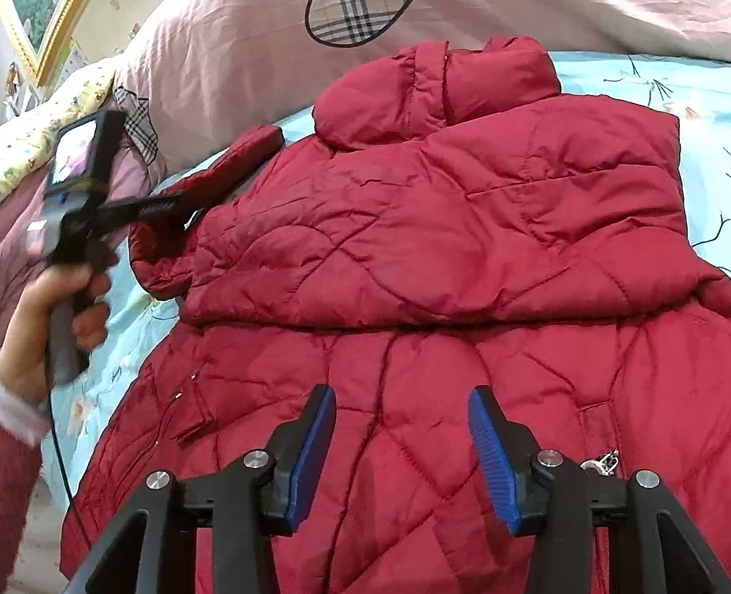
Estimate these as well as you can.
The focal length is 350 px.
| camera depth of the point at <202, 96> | 47.8 cm |
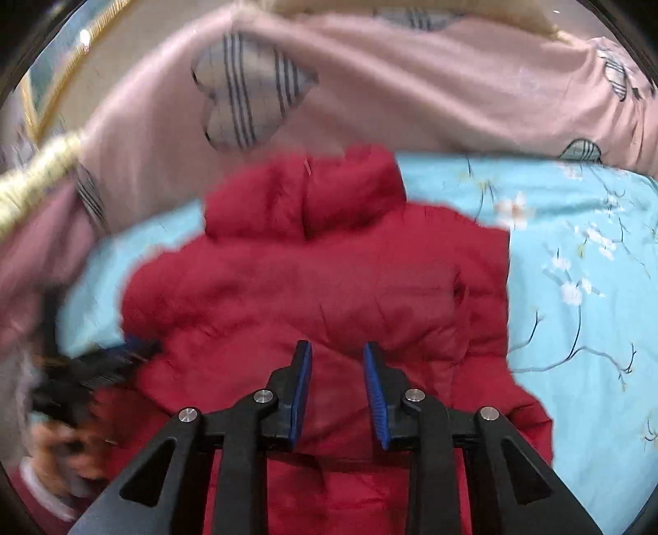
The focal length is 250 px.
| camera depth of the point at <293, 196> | 27.6 cm |
